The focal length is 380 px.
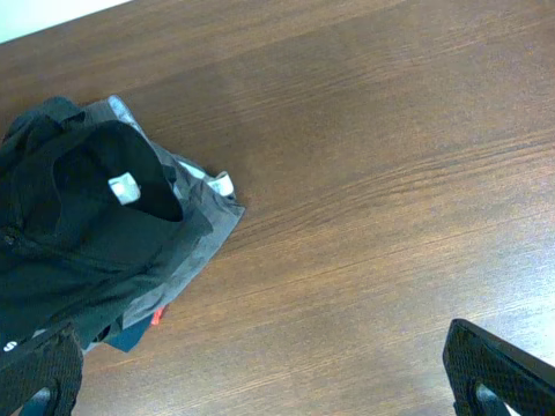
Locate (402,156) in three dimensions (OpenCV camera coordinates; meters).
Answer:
(0.167, -0.068, 0.505)

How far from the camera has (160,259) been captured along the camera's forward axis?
40.1cm

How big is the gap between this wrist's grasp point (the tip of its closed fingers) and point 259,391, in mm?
414

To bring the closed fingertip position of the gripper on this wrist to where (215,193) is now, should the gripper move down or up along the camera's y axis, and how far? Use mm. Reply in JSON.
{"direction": "up", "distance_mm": 52}

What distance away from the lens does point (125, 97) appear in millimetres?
545

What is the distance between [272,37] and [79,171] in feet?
1.103

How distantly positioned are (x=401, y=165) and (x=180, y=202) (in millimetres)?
290

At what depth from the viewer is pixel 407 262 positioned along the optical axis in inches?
18.90

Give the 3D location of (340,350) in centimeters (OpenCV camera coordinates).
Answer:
(7.8, 17.6, 46.5)

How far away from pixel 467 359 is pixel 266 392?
0.424 meters

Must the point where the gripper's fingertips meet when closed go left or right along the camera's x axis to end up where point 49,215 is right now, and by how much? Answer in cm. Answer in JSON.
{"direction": "left", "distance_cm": 20.6}

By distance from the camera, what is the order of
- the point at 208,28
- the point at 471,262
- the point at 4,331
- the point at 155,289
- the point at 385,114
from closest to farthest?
the point at 4,331
the point at 155,289
the point at 471,262
the point at 385,114
the point at 208,28

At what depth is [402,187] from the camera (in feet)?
1.633

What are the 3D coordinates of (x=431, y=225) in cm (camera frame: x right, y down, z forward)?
(19.8, 2.3, 48.7)

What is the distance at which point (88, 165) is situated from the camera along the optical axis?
384mm

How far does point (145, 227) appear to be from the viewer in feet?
1.163

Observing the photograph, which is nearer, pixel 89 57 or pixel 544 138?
pixel 544 138

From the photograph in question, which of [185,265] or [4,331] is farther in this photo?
[185,265]

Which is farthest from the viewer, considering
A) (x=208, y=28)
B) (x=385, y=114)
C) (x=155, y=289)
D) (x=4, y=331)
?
(x=208, y=28)

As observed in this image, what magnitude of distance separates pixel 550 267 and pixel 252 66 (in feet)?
1.547

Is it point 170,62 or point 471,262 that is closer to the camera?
point 471,262

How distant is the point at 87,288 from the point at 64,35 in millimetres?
433

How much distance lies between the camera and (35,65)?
56.4 centimetres

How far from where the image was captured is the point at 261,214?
50.1cm

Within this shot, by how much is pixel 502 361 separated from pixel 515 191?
49.2 cm

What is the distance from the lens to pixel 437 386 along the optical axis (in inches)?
17.81

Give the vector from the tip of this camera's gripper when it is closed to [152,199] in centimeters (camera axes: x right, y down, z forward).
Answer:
(-12.8, -4.3, 29.6)
